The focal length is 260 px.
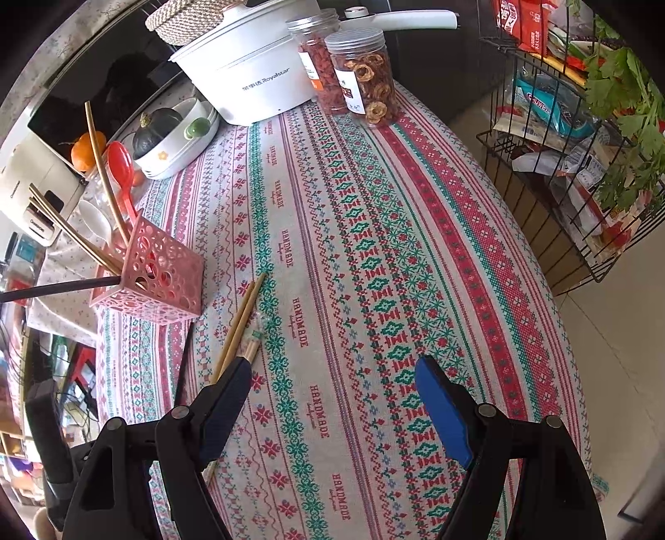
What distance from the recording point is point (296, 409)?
176 mm

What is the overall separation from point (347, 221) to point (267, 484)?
23.4cm

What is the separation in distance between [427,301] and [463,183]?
11.4cm

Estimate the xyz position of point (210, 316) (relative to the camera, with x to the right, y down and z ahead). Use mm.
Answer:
(-120, 24, 226)

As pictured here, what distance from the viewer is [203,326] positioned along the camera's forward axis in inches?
8.87

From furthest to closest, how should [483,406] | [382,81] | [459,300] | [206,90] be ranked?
[206,90], [382,81], [459,300], [483,406]

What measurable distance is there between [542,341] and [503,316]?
1.48 inches

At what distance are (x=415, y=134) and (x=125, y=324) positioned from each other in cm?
43.8

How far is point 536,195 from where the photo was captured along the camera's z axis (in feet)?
0.87

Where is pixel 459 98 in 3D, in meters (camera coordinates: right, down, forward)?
(0.366, -0.564, 0.518)

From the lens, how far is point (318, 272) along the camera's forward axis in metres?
0.21

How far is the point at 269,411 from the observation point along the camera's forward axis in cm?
18.1

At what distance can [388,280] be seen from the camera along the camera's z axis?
188 millimetres

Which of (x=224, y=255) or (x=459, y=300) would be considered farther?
(x=224, y=255)

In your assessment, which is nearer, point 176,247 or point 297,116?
point 176,247

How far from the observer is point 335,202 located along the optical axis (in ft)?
0.75

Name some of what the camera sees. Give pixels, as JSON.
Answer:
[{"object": "dark rod", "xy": [58, 287]}, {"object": "red spoon", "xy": [123, 175]}]

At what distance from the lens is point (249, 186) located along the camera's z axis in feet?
0.88
